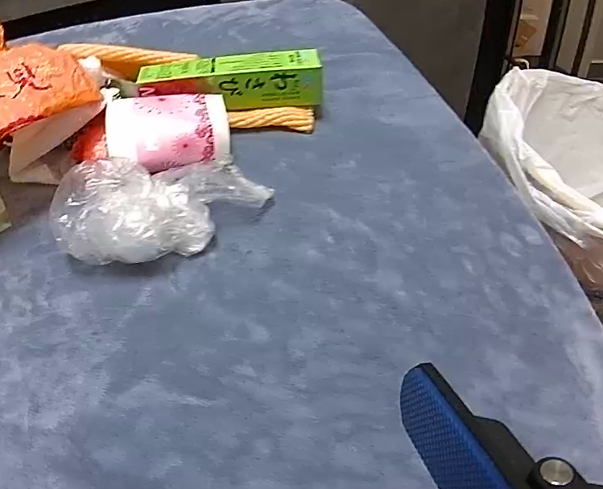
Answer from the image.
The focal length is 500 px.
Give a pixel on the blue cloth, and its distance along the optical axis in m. (192, 347), 0.263 m
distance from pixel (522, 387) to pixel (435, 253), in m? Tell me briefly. The distance is about 0.105 m.
